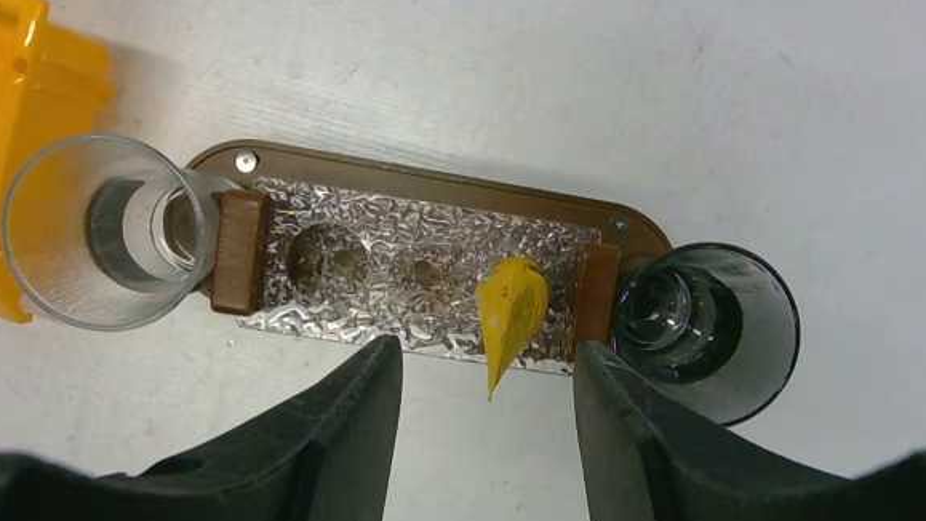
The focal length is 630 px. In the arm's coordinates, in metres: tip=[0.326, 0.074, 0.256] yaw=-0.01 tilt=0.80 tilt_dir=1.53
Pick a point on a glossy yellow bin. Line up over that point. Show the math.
Glossy yellow bin: pixel (50, 88)
Spot straight below the gripper: (480, 304)
Error right in the picture ≈ -0.223 m
Error up in the picture ≈ 0.101 m
Picture right, in the arm's axes = (cos(yaw), sin(yaw)) = (cos(-0.01), sin(-0.01)) = (1.000, -0.010)
Picture up, in the arm's axes = (-sin(yaw), cos(yaw)) = (0.010, 1.000)
Move = error right * picture right + error up * picture up = -0.223 * (1.000, -0.010) + 0.101 * (0.010, 1.000) = (-0.222, 0.103) m
Target = tip + move = (0.326, 0.074) + (-0.222, 0.103) = (0.104, 0.177) m
Distance to move = sqrt((-0.222)^2 + 0.103^2) = 0.245 m
Lined up already (within 0.02 m)? 0.245 >= 0.02, so no
